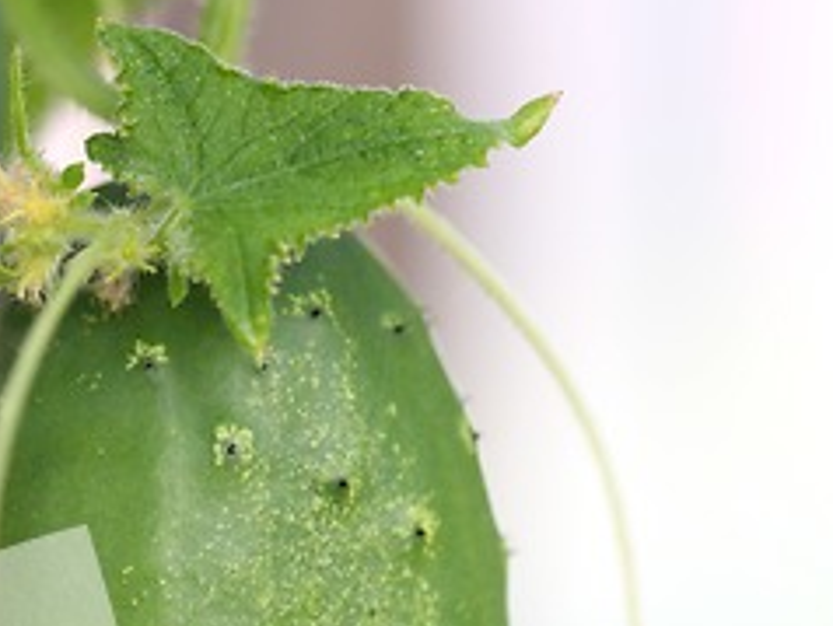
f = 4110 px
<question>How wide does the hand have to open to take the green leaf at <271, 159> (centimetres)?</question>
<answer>2.3 centimetres</answer>
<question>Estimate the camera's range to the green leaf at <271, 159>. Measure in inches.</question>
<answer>13.7 inches</answer>
